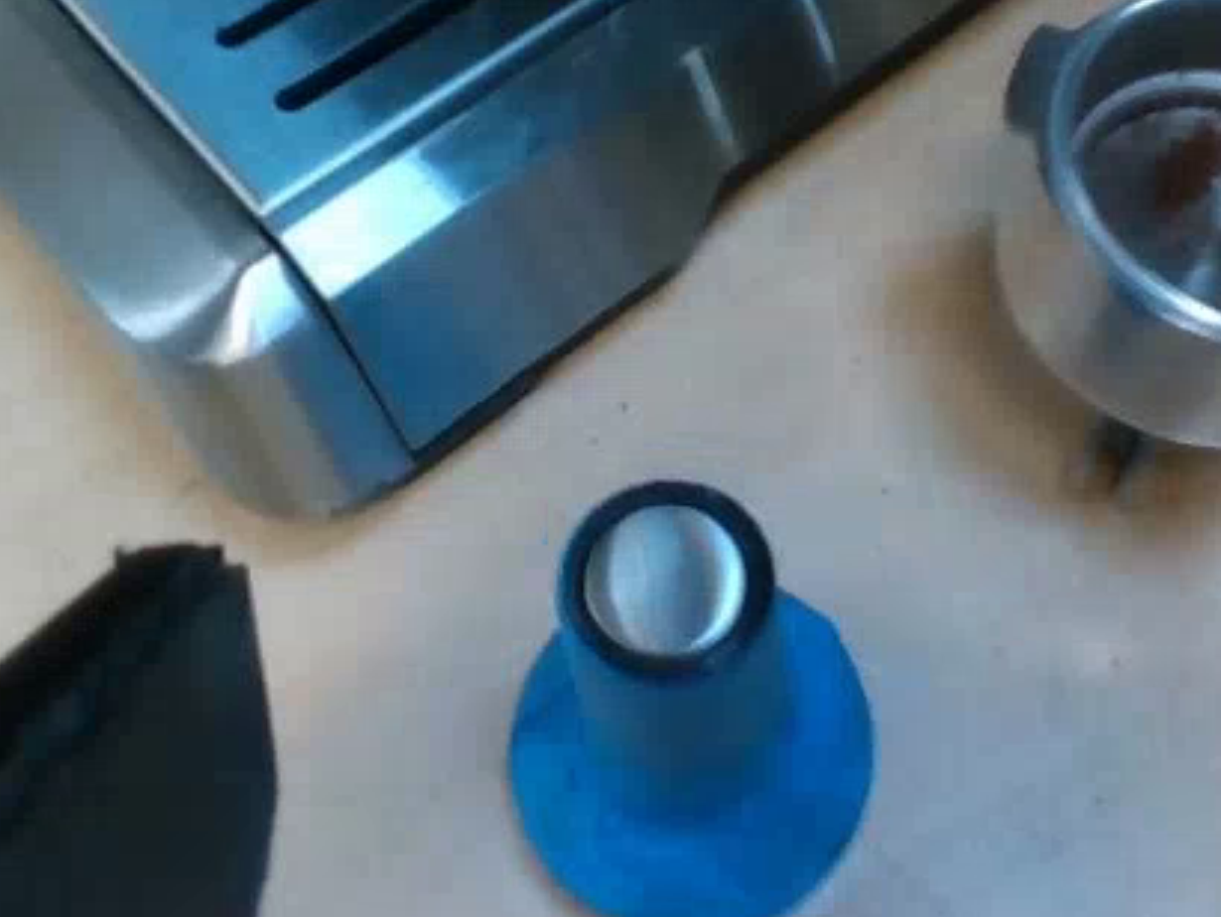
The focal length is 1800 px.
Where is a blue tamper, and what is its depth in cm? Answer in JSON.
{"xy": [695, 754], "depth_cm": 21.6}
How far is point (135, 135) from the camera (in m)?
0.256
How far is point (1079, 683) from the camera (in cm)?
26.5
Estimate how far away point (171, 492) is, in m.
0.286
